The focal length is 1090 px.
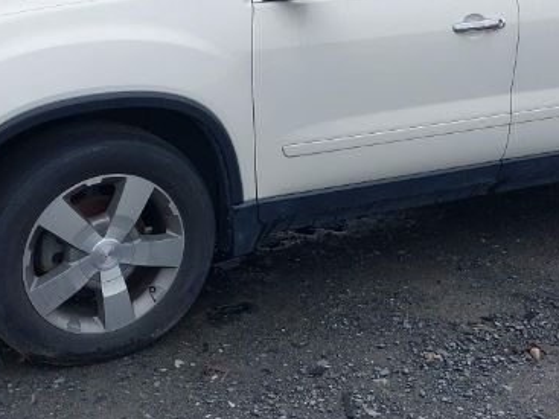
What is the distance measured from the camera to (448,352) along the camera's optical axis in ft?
13.2

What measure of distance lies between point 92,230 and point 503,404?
149 centimetres

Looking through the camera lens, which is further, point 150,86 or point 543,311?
point 543,311

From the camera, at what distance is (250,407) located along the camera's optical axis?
362cm

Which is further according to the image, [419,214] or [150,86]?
[419,214]

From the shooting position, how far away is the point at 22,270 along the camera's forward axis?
3.57m

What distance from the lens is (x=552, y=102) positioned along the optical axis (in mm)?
4485

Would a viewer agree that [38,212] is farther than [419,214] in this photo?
No

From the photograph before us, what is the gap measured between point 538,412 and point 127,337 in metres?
1.41

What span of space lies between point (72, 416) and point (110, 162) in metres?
0.81

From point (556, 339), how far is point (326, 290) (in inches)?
37.2

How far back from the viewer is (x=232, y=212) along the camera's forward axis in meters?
3.92

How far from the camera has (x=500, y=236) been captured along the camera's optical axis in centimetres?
519

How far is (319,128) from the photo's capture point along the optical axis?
395cm

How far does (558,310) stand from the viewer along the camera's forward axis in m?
4.42

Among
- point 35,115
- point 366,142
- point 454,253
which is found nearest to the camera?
point 35,115

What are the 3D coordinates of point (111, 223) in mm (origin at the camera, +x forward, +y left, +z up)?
(3687, 560, -44)

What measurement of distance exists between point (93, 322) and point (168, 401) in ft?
1.29

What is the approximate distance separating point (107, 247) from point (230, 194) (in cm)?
48

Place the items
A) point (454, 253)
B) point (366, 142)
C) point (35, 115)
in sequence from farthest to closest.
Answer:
point (454, 253) > point (366, 142) > point (35, 115)

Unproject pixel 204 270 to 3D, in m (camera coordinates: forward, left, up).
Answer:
(3.92, 0.26, -0.21)

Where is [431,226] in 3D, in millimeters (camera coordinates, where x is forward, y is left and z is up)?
(5303, -739, -80)

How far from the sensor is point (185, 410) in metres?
3.58
